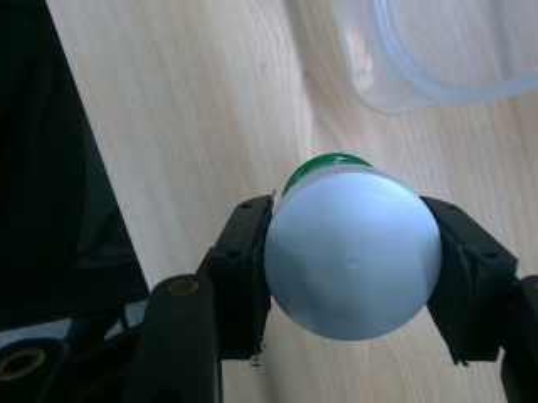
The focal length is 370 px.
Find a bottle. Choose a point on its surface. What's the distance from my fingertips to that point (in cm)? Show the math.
Where the fingertips would meet: at (341, 222), depth ≈ 11.2 cm
Bottle: at (350, 251), depth ≈ 8.0 cm
Forward = object depth - fingertip depth = 8.0 - 11.2 = -3.2 cm
Right of the fingertips ≈ 0.0 cm
Down from the fingertips ≈ 0.4 cm
Straight-line distance = sqrt(forward^2 + right^2 + down^2) = sqrt((-3.2)^2 + 0.0^2 + 0.4^2) = 3.2 cm
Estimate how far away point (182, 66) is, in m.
0.216
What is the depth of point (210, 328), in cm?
5.8
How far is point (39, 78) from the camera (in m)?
0.258
